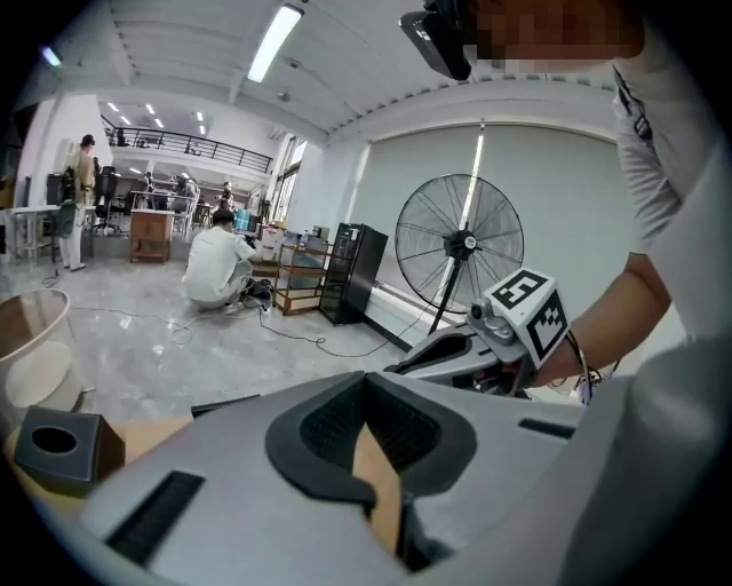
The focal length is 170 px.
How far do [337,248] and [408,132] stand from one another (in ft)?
6.387

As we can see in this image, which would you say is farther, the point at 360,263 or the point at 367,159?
the point at 367,159

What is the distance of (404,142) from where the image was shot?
1971 mm

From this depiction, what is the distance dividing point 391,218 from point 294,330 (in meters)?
1.731

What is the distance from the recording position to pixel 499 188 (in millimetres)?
1230

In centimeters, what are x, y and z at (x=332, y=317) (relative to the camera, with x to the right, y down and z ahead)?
(-35.9, 33.6, 181.6)

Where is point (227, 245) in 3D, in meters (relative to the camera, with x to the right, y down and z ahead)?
(-1.127, -0.334, 1.161)

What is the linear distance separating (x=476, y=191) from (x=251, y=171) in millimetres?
7070

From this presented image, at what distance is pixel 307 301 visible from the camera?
1862mm

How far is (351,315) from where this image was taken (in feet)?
6.185

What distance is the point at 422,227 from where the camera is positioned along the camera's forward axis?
89.4 cm

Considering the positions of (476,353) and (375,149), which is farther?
(375,149)

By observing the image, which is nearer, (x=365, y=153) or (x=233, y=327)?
(x=233, y=327)

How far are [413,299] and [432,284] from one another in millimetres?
928

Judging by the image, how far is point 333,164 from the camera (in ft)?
9.228

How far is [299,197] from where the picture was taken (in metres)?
3.747

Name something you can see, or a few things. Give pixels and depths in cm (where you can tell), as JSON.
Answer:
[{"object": "tissue box", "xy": [58, 450]}, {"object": "fan", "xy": [459, 243], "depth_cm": 87.2}]

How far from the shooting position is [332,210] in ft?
8.951
